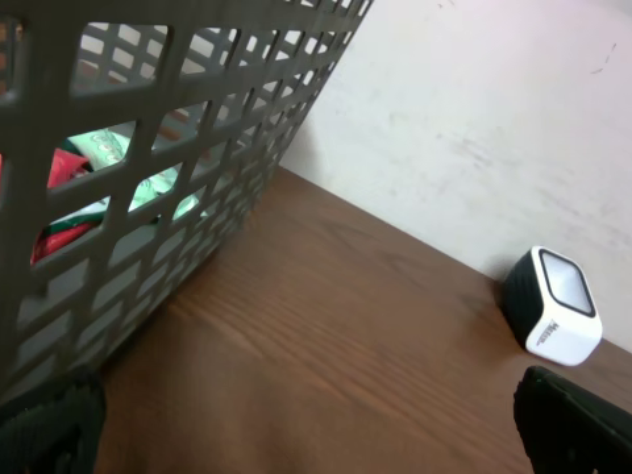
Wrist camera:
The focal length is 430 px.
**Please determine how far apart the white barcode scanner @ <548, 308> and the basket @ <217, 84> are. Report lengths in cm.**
About 46.9 cm, straight-line.

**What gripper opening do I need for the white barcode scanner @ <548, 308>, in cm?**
Just about 10.3 cm.

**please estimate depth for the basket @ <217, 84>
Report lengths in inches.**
I'd say 5.3 in.

